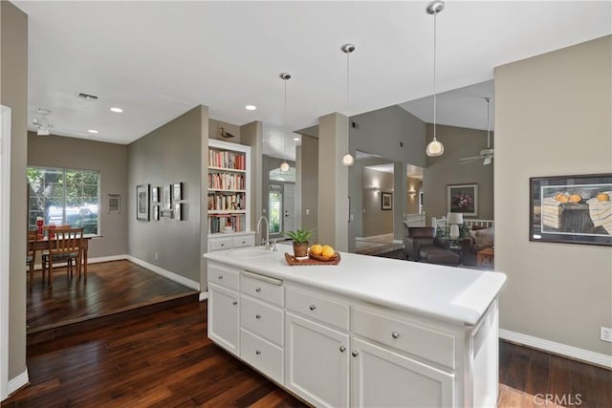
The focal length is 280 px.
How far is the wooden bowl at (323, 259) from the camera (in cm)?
216.2
